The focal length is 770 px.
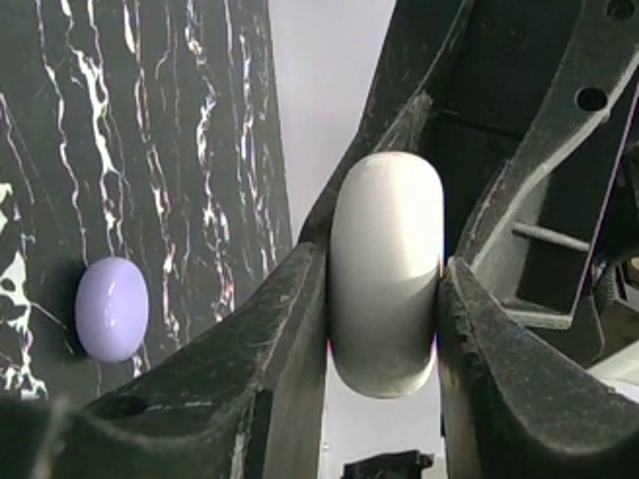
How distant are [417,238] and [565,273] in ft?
0.310

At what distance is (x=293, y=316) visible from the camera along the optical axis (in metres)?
0.109

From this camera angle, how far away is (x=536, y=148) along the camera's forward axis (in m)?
0.186

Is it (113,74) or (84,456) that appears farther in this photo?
(113,74)

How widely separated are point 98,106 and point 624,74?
0.276 metres

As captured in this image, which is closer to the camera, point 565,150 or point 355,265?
point 355,265

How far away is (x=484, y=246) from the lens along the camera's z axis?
16.5 cm

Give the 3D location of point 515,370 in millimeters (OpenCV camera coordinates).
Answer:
(23, 15, 90)

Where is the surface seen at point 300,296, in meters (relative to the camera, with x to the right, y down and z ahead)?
(-0.003, 0.009, 0.118)

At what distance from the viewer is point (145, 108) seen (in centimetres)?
45.2

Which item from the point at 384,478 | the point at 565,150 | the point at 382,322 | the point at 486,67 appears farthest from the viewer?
the point at 384,478

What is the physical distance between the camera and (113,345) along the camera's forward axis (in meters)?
0.365

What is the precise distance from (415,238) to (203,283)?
0.416 meters

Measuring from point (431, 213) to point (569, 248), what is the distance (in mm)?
88

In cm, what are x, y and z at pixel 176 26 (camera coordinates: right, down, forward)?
(-9.4, -14.1, 50.3)

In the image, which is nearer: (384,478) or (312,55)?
(384,478)

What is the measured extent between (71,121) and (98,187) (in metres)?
0.039

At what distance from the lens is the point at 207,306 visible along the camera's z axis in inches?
21.52

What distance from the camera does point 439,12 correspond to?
0.712 ft

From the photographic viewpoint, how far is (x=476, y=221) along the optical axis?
167 millimetres

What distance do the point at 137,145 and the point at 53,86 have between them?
0.091 m

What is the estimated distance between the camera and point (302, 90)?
0.808m

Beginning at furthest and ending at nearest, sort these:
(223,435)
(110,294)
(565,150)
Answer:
(110,294)
(565,150)
(223,435)
